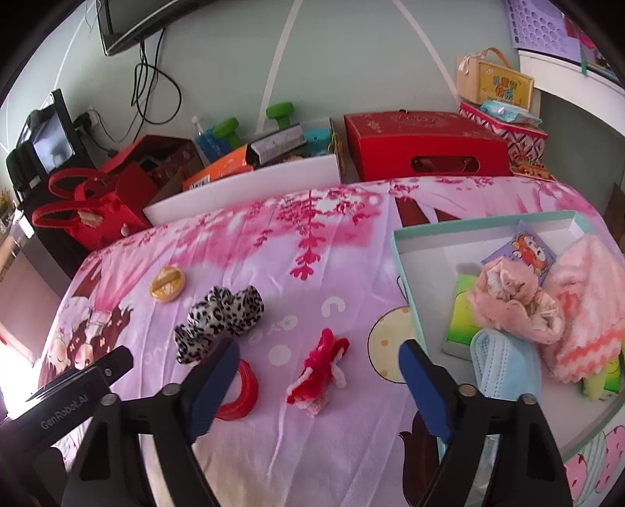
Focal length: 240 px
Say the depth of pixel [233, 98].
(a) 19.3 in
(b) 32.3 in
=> (a) 19.3 in
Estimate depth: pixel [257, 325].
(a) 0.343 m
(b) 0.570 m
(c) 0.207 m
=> (c) 0.207 m
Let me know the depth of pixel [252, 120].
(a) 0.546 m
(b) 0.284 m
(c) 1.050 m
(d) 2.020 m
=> (a) 0.546 m
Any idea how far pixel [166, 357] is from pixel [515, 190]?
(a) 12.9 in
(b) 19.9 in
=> (b) 19.9 in
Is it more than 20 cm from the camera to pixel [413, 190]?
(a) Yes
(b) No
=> (a) Yes
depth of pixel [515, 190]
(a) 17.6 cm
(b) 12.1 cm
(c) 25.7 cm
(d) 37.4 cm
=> (c) 25.7 cm
